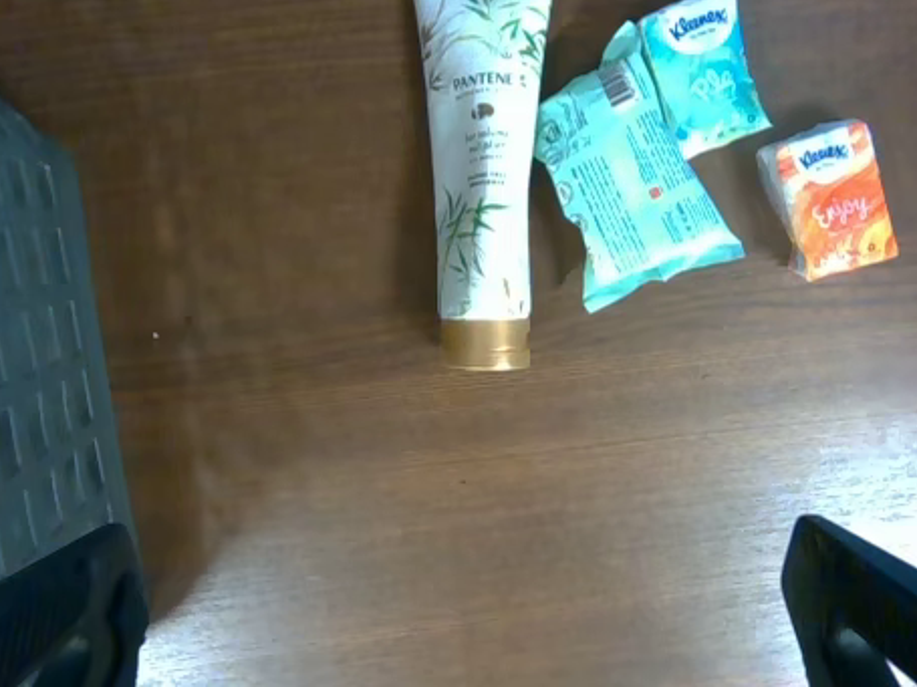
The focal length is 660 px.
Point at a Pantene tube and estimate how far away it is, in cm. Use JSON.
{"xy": [482, 164], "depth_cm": 32.1}
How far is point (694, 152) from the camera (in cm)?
33.3
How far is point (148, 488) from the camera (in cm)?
39.1
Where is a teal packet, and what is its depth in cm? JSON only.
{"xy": [637, 184], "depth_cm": 32.6}
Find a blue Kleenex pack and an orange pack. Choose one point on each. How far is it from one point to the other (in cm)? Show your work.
Blue Kleenex pack: pixel (708, 73), depth ≈ 32.3 cm
Orange pack: pixel (835, 200), depth ≈ 33.8 cm
Offset across the image ≈ 9.4 cm
Depth offset = 33.8 - 32.3 = 1.5 cm
Straight-line distance = sqrt(offset across the image^2 + depth offset^2) = sqrt(9.4^2 + 1.5^2) = 9.5 cm
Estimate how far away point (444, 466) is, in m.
0.39
